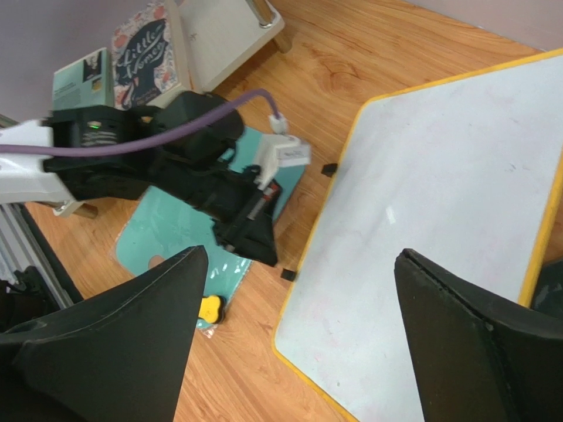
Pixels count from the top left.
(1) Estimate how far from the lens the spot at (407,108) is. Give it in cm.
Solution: 42.9 centimeters
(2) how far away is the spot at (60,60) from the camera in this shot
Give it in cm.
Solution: 77.2 centimeters
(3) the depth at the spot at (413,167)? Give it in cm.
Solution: 38.6 centimeters
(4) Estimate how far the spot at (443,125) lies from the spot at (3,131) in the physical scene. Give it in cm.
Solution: 41.1 centimeters
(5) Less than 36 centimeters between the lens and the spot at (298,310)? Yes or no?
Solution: no
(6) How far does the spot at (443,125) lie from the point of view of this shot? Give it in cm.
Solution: 37.2 centimeters
